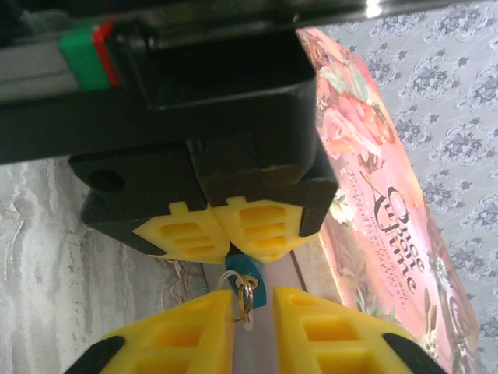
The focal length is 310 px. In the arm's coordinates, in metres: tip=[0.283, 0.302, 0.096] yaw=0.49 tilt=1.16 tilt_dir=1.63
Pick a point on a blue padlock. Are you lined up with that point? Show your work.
Blue padlock: pixel (250, 274)
Going straight down, the gripper lands at: (236, 306)
Gap right in the picture ≈ 0.004 m
Gap up in the picture ≈ 0.010 m
Picture right, in the arm's axes = (cos(yaw), sin(yaw)) = (cos(0.49), sin(0.49)) = (0.882, 0.471)
Picture up, in the arm's axes = (-sin(yaw), cos(yaw)) = (-0.471, 0.882)
Move = gap right × picture right + gap up × picture up = 0.004 × (0.882, 0.471) + 0.010 × (-0.471, 0.882) = (-0.001, 0.011) m
Target = tip + move = (0.283, 0.302) + (-0.001, 0.011) = (0.282, 0.313) m
Length of the move = √((-0.001)² + 0.011²) = 0.011 m
Lined up (within 0.02 m)? 0.011 < 0.02, so yes
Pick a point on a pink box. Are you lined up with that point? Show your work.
Pink box: pixel (373, 179)
Going straight down, the gripper lands at: (236, 306)
Gap right in the picture ≈ 0.098 m
Gap up in the picture ≈ 0.082 m
Picture right, in the arm's axes = (cos(yaw), sin(yaw)) = (cos(0.49), sin(0.49)) = (0.882, 0.471)
Picture up, in the arm's axes = (-sin(yaw), cos(yaw)) = (-0.471, 0.882)
Move = gap right × picture right + gap up × picture up = 0.098 × (0.882, 0.471) + 0.082 × (-0.471, 0.882) = (0.048, 0.118) m
Target = tip + move = (0.283, 0.302) + (0.048, 0.118) = (0.331, 0.420) m
Length of the move = √(0.048² + 0.118²) = 0.127 m
Lined up (within 0.02 m)? 0.127 ≥ 0.02, so no
